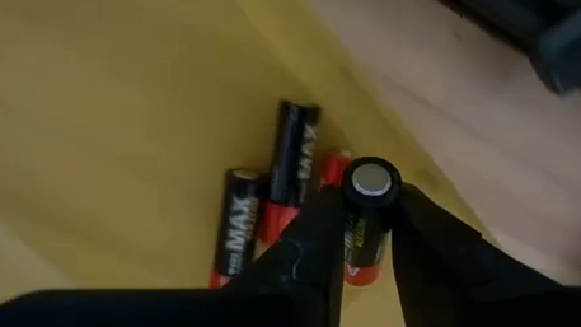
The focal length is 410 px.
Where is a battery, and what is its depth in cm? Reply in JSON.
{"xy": [246, 186], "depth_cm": 13.8}
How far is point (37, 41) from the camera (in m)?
0.136
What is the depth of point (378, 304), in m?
0.164
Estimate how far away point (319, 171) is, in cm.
15.1
